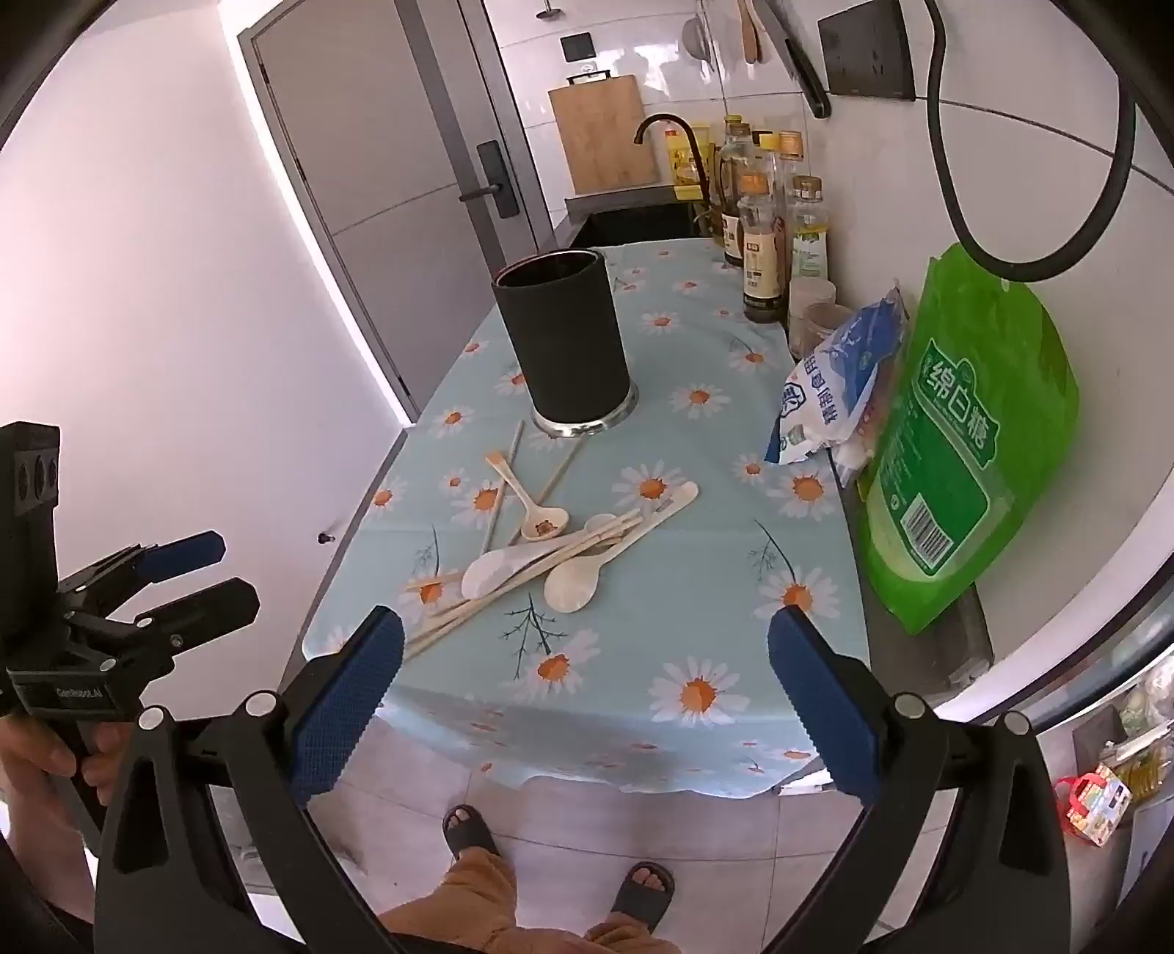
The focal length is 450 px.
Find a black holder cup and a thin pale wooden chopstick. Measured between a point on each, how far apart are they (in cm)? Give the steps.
Black holder cup: at (556, 303), depth: about 36.4 cm
Thin pale wooden chopstick: at (499, 494), depth: about 42.4 cm
Gap in the image plane: about 17.4 cm
Depth gap = 42.4 - 36.4 = 6.0 cm
Straight-line distance = sqrt(gap in the image plane^2 + depth gap^2) = sqrt(17.4^2 + 6.0^2) = 18.4 cm
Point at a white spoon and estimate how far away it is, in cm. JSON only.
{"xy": [572, 581], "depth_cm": 33.2}
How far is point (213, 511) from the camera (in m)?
1.11
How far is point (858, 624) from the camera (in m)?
0.26
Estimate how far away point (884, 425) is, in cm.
28.7
